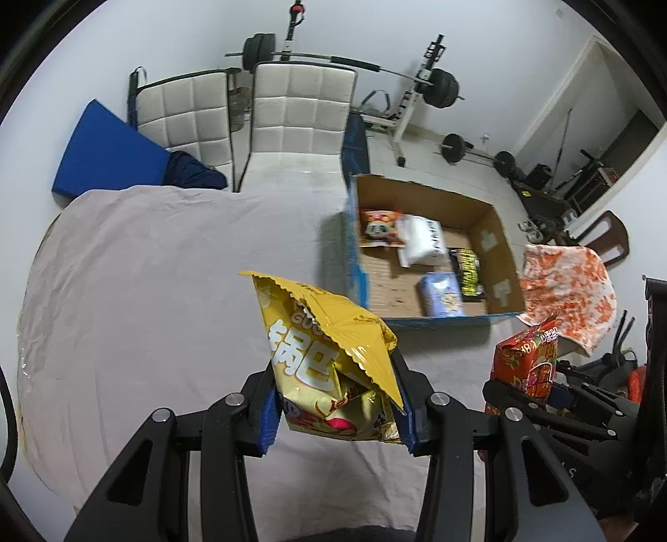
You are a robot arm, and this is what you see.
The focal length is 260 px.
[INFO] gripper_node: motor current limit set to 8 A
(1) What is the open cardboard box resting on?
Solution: The cloth-covered table.
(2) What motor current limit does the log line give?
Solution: The log line gives a motor current limit of 8 A.
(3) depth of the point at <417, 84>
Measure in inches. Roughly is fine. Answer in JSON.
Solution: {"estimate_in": 53}
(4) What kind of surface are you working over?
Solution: You are working over a table covered with a pale, greyish cloth.
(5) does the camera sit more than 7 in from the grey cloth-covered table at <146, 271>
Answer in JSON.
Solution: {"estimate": true}
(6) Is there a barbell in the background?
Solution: Yes, there is a barbell in the background.
